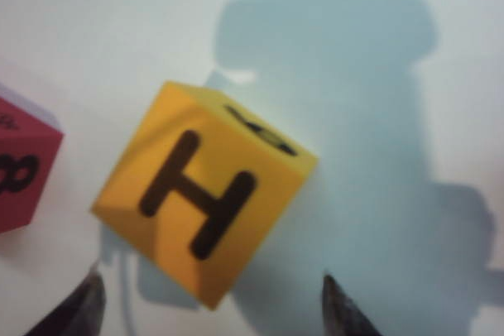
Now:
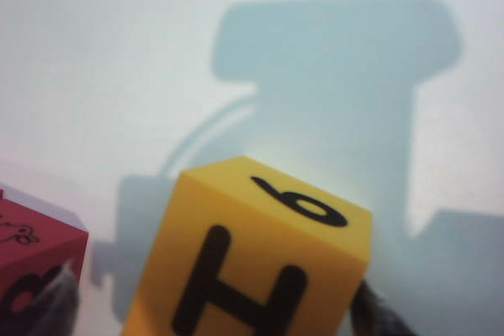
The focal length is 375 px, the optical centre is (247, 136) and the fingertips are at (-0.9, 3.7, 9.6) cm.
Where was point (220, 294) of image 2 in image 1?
[183, 185]
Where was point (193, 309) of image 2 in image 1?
[158, 195]
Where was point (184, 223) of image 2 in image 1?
[164, 121]
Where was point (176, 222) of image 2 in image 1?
[157, 119]
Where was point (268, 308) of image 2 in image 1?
[221, 202]
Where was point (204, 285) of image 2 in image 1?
[171, 177]
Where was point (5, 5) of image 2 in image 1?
out of view
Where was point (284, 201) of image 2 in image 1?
[250, 125]
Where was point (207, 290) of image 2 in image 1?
[173, 181]
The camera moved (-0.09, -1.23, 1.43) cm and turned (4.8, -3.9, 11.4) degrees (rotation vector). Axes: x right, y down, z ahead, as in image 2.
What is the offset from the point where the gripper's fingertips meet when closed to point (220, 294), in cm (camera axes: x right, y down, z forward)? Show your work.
Same point in image 1: (183, 185)
Lens distortion: small
Without the rotation = (183, 185) rotated by (-4.8, 3.9, -11.4) degrees = (222, 226)
Parallax in y = 226 − 294 = -68 px
Pixels from centre = 226 − 136 = 90 px
Depth = (focal length × move down − pixels from centre × move ahead) ÷ parallax = (375 × (-1.23) − 90 × 1.43) ÷ (-68) = (-461.25 − 128.7) ÷ (-68) = -589.95 ÷ (-68) = 8.7 cm
Right of the camera = (x − centre x) × depth ÷ focal length = (220 − 247) × 8.7 ÷ 375 = -0.6 cm
Down from the camera = (y − centre y) × depth ÷ focal length = (294 − 136) × 8.7 ÷ 375 = 3.7 cm
From the fingertips = (right, down, depth) − fingertips = (-0.6, 3.7, 8.7) − (-0.9, 3.7, 9.6) = (0.3, 0.0, -0.9) cm
Between the fingers? yes
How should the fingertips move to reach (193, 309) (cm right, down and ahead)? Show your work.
Same point in image 1: (158, 195)
Lens distortion: small
Without the rotation = (158, 195) rotated by (-4.8, 3.9, -11.4) degrees = (200, 241)
Parallax in y = 241 − 309 = -68 px
Pixels from centre = 241 − 136 = 105 px
Depth = (focal length × move down − pixels from centre × move ahead) ÷ parallax = (375 × (-1.23) − 105 × 1.43) ÷ (-68) = (-461.25 − 150.15) ÷ (-68) = -611.4 ÷ (-68) = 9.0 cm
Right of the camera = (x − centre x) × depth ÷ focal length = (193 − 247) × 9.0 ÷ 375 = -1.3 cm
Down from the camera = (y − centre y) × depth ÷ focal length = (309 − 136) × 9.0 ÷ 375 = 4.2 cm
From the fingertips = (right, down, depth) − fingertips = (-1.3, 4.2, 9.0) − (-0.9, 3.7, 9.6) = (-0.4, 0.5, -0.6) cm
Between the fingers? yes
